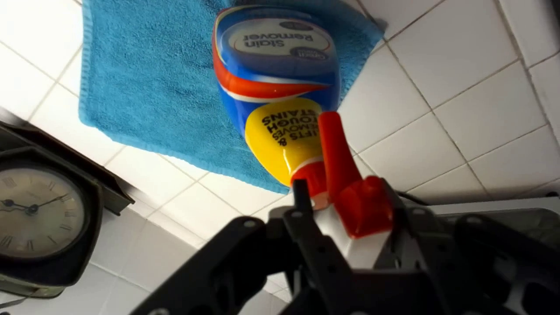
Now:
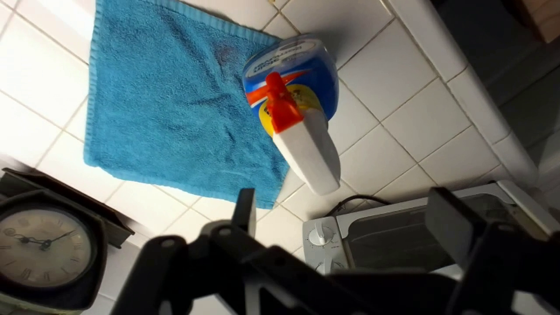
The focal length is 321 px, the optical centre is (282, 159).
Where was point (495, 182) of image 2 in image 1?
[557, 195]
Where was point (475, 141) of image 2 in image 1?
[545, 145]
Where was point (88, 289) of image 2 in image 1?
[77, 261]
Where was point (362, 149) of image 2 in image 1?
[403, 139]
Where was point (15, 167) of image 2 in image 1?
[5, 119]
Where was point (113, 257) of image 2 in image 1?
[107, 226]
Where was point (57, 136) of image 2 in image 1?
[51, 88]
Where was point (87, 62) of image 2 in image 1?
[81, 2]
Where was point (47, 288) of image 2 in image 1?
[30, 260]
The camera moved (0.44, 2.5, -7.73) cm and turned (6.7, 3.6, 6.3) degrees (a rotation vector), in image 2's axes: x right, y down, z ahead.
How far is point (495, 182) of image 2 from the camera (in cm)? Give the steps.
Match in image 1: (557, 195)
Lens distortion: small
Without the rotation = (557, 195) rotated by (-6.7, -3.6, -6.3) degrees = (531, 202)
Shift in x = 531 − 495 = 36 px
Pixels from centre = 531 − 282 = 249 px
Depth = (focal length × move right − pixels from centre × move ahead) ÷ shift = (321 × 0.44 − 249 × (-7.73)) ÷ 36 = (141.24 − (-1924.77)) ÷ 36 = 2066.01 ÷ 36 = 57.4 cm
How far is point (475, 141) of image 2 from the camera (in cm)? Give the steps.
Match in image 1: (545, 145)
Lens distortion: small
Without the rotation = (545, 145) rotated by (-6.7, -3.6, -6.3) degrees = (511, 156)
Shift in x = 511 − 475 = 36 px
Pixels from centre = 511 − 282 = 229 px
Depth = (focal length × move right − pixels from centre × move ahead) ÷ shift = (321 × 0.44 − 229 × (-7.73)) ÷ 36 = (141.24 − (-1770.17)) ÷ 36 = 1911.41 ÷ 36 = 53.1 cm
